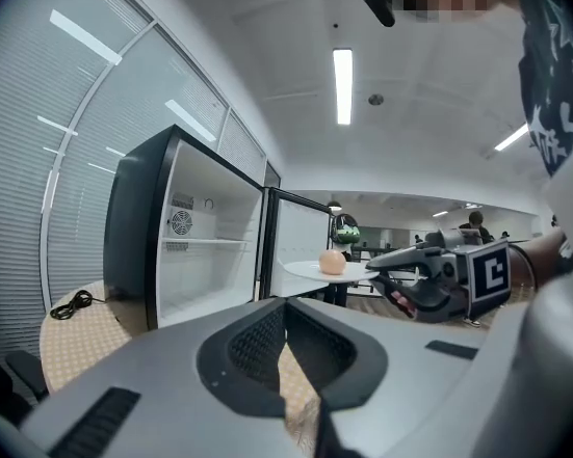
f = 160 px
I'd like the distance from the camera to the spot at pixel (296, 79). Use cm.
196.9 cm from the camera.
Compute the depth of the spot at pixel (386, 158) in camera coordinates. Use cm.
About 291.6 cm.
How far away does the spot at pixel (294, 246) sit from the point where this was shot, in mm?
Maybe 668 mm.
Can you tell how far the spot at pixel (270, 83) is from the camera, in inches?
Close to 81.1 in.
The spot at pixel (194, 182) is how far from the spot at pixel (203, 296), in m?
It comes to 0.402 m.
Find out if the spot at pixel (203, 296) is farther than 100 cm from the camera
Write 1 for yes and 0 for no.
0
